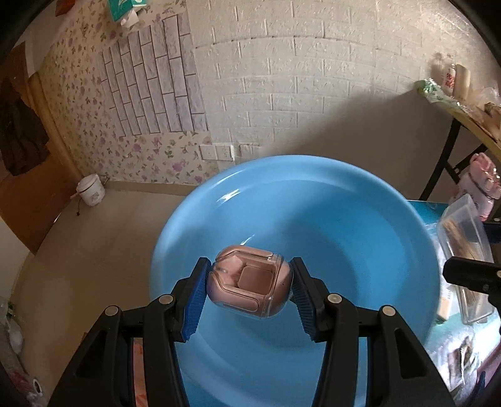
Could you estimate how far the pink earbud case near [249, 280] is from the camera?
Approximately 99 millimeters.
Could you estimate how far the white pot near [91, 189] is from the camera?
Approximately 1152 millimeters.
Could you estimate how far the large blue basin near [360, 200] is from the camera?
Approximately 200 millimeters.
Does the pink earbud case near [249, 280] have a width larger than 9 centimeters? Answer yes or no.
no
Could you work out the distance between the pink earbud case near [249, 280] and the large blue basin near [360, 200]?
I get 172 millimeters.
